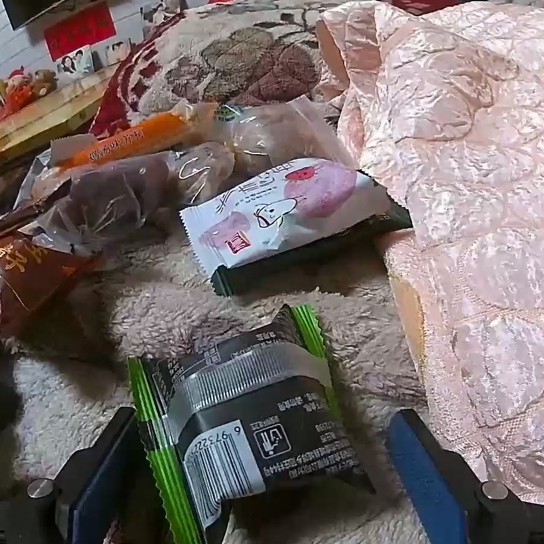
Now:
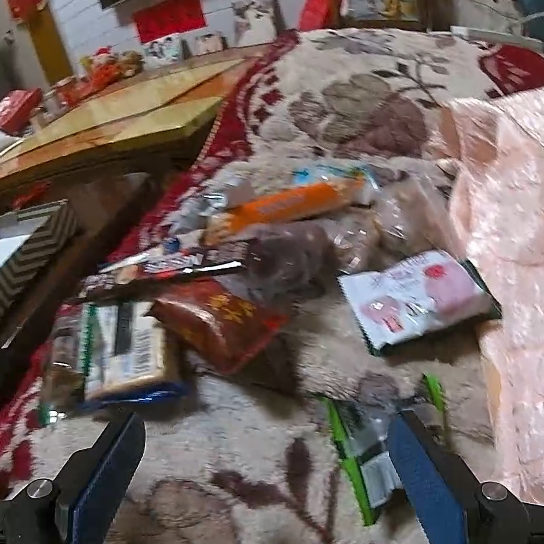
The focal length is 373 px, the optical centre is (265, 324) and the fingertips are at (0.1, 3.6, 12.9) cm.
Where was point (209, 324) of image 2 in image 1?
out of view
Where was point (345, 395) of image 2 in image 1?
[171, 354]
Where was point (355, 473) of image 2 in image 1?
[172, 473]
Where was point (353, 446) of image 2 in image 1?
[168, 428]
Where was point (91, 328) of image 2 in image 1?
out of view
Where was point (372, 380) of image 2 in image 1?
[209, 326]
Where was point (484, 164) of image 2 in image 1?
[371, 72]
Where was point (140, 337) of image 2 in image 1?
out of view
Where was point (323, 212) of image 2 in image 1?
[167, 147]
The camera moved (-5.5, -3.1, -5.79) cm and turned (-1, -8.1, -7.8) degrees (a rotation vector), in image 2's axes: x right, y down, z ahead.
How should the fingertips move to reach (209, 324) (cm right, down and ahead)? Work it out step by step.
In image 1: out of view, so can't triangulate
Depth ≈ 17.9 cm
Right of the camera = (x − centre x) × depth / focal length = (209 − 265) × 17.9 / 373 = -2.7 cm
Down from the camera = (y − centre y) × depth / focal length = (324 − 324) × 17.9 / 373 = 0.0 cm
From the fingertips = (right, down, depth) − fingertips = (-2.7, 0.0, 17.9) − (0.1, 3.6, 12.9) = (-2.8, -3.6, 5.0) cm
Is that point where the fingertips would close? no
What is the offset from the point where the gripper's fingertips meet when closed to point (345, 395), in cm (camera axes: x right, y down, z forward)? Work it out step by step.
In image 1: (171, 354)
Lens distortion: small
With the camera's turn undone = (171, 354) rotated by (1, 8.1, 7.8) degrees = (223, 338)
Shift in x = 223 − 345 = -122 px
Pixels from centre = 223 − 265 = -42 px
Depth = (focal length × move right − pixels from centre × move ahead) / shift = (373 × (-5.5) − (-42) × (-5.79)) / (-122) = (-2051.5 − 243.18) / (-122) = -2294.68 / (-122) = 18.8 cm
Right of the camera ≈ 4.2 cm
Down from the camera ≈ 3.7 cm
From the fingertips = (right, down, depth) − fingertips = (4.2, 3.7, 18.8) − (0.1, 3.6, 12.9) = (4.1, 0.1, 5.9) cm
Is that point where the fingertips would close? no
